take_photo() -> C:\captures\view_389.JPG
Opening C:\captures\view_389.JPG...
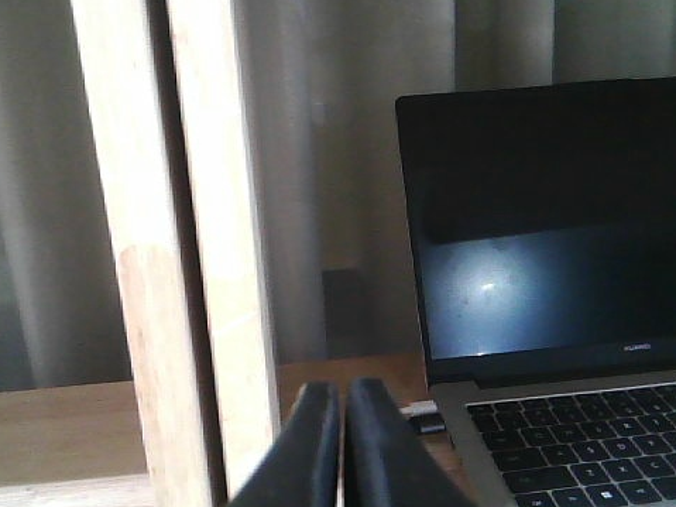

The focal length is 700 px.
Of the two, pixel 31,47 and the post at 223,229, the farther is pixel 31,47.
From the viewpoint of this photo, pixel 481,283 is 47.9 centimeters away.
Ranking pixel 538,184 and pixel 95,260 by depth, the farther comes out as pixel 95,260.
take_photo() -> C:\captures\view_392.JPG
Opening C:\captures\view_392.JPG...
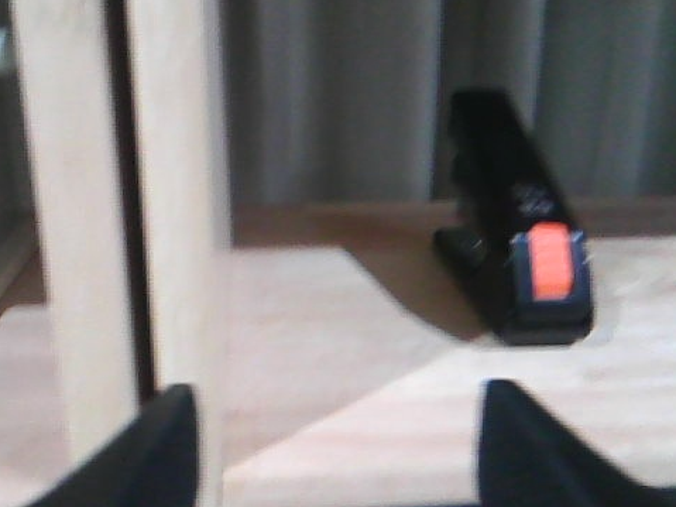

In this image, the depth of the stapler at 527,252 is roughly 29.5 centimeters.
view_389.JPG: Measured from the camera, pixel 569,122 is 48.9 centimeters away.
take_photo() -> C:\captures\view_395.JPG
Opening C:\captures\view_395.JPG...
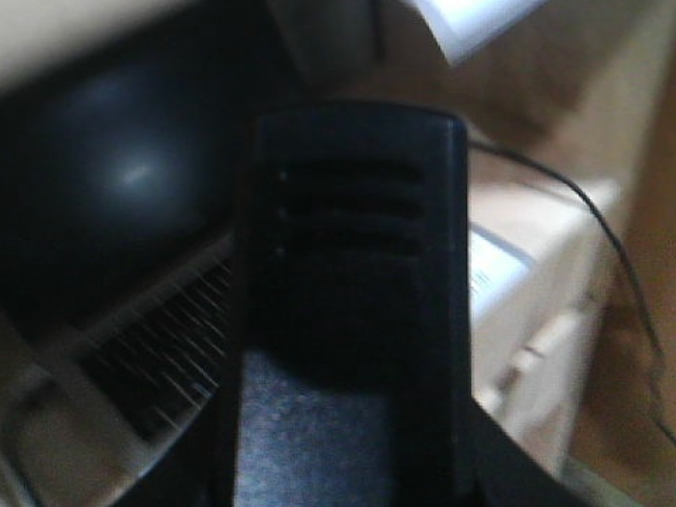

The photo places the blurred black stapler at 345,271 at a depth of 8.7 centimeters.
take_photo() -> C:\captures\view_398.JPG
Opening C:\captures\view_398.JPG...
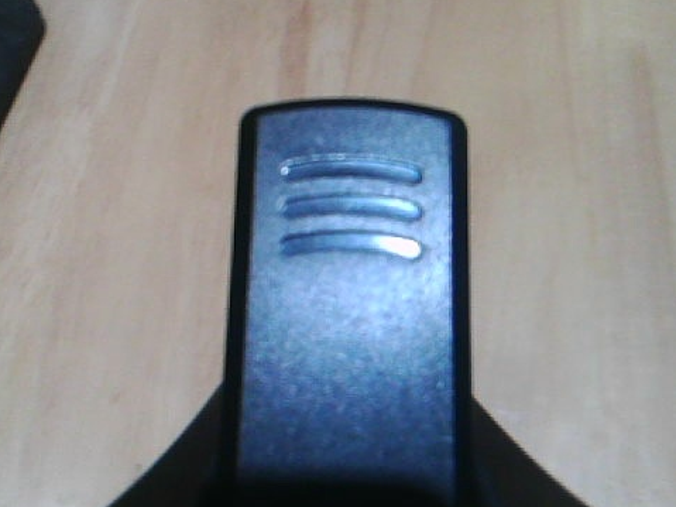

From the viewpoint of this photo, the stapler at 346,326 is 8.6 centimeters away.
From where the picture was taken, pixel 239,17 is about 22.6 centimeters away.
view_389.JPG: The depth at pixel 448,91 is 54.3 centimeters.
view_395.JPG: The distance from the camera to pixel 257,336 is 8.5 centimeters.
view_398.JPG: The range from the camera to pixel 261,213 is 9.2 centimeters.
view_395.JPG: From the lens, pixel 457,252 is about 8.9 centimeters away.
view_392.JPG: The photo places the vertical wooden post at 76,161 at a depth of 17.3 centimeters.
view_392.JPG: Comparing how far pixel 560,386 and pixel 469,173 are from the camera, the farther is pixel 469,173.
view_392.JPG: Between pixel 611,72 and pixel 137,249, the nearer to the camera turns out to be pixel 137,249.
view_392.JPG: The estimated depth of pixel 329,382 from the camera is 27.8 centimeters.
